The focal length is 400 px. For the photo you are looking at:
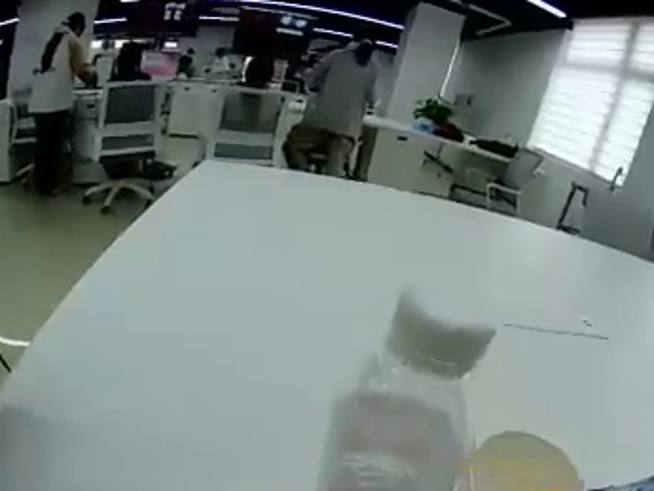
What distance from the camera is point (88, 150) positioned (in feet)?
7.917

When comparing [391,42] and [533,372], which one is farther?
[391,42]

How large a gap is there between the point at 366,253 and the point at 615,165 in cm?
363.1

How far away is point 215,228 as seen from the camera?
1.930 feet

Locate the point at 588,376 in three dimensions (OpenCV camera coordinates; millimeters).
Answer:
(312, 149, 387)

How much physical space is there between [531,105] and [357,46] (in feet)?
10.191

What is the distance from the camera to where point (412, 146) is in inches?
126.42

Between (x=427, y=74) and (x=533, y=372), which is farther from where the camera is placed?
(x=427, y=74)

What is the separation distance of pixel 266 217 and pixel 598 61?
14.590 ft

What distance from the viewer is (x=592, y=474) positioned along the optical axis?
0.805 feet

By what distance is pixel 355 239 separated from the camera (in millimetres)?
635

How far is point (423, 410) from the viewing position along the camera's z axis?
0.116 m

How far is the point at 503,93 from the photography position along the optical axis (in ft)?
16.881

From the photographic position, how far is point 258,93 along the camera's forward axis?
2.390 m

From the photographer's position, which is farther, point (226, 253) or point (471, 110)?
point (471, 110)

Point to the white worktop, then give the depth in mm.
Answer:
[245, 292], 438 mm

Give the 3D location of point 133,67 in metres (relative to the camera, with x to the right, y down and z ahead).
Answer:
(-1.399, -1.293, 2.389)

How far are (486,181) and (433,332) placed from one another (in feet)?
12.016

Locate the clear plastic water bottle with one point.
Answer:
(393, 452)
